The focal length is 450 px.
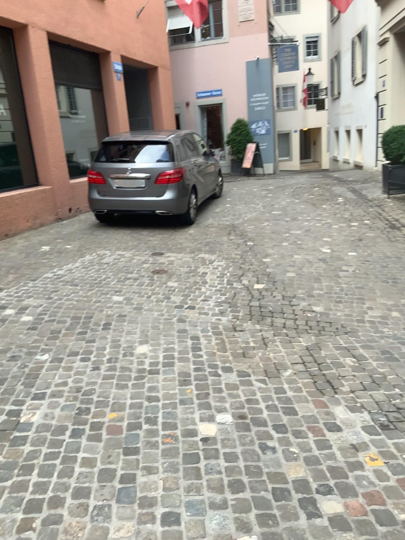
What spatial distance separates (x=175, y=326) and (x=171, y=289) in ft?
2.97

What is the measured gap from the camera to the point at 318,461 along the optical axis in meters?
2.29

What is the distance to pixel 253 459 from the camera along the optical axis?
229cm

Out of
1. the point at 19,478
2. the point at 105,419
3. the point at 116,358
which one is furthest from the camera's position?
the point at 116,358

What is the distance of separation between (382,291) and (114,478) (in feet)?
11.3

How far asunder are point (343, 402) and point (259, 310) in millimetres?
1493

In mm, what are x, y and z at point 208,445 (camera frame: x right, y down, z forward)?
(38, 953, 2383)

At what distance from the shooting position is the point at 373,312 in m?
4.17

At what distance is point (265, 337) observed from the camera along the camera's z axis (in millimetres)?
3652

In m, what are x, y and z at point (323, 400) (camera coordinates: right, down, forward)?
(0.75, 0.85, 2.81)

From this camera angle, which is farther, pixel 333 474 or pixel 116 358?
pixel 116 358

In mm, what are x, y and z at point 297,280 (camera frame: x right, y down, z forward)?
(1033, 178, 4879)

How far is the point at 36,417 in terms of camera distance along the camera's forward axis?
2.59 m

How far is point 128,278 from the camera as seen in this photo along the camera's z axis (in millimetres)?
4980

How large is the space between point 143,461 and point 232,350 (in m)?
1.33

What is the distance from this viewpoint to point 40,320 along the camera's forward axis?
390cm

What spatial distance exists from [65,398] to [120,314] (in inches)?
52.7

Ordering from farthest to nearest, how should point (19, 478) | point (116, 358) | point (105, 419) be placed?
point (116, 358) > point (105, 419) > point (19, 478)

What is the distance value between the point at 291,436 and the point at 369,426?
0.48 metres

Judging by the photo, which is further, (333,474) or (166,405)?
(166,405)

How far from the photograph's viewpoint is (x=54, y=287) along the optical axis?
4711 mm

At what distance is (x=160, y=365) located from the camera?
3.19m
